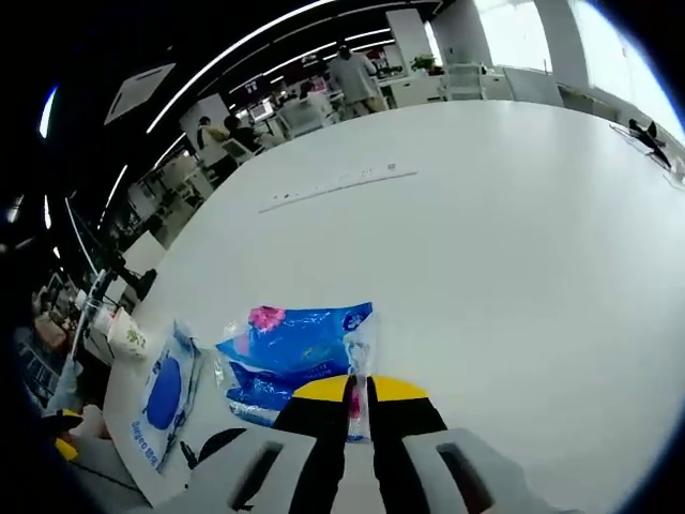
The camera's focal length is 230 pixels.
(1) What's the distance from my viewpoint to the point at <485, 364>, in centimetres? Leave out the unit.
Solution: 12.7
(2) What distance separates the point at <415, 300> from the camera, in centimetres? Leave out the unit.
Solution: 18.1
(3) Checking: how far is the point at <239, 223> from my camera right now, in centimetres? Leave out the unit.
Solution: 41.5
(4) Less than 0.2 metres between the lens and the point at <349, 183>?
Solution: no
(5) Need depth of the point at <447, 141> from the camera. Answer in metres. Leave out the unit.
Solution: 0.367
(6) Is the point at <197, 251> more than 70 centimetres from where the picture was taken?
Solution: no
